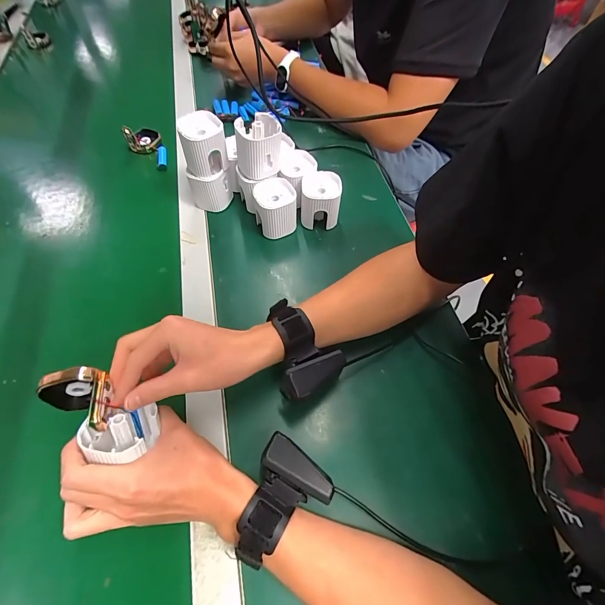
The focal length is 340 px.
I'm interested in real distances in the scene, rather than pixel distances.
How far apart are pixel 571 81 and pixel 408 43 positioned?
41.1 cm

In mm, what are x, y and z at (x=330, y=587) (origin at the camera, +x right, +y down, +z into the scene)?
(20, 206, 254)

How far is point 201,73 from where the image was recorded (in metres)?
0.81

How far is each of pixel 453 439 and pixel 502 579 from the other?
11.2cm

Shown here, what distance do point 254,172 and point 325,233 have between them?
13.4cm

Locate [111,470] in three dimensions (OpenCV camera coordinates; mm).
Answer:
(-146, 127, 255)

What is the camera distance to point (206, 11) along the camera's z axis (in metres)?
0.84

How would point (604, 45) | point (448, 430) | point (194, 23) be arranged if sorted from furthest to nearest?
point (194, 23) > point (448, 430) > point (604, 45)

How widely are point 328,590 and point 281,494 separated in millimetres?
72

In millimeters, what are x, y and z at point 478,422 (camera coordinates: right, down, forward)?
(185, 125, 369)

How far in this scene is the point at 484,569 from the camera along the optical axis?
0.30 metres

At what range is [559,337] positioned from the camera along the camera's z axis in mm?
221

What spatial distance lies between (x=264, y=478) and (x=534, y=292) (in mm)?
262

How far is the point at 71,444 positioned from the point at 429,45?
2.197 ft

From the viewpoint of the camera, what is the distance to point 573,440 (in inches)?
7.64

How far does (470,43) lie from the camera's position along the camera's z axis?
50.2 cm

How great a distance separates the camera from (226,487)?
11.25 inches

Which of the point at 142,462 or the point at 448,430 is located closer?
the point at 142,462

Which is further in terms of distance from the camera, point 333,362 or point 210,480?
point 333,362

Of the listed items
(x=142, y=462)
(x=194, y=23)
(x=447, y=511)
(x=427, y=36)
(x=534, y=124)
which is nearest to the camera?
(x=534, y=124)

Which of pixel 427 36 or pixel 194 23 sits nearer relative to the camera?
pixel 427 36

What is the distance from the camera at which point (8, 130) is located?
1135mm

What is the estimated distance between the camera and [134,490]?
25.4 cm
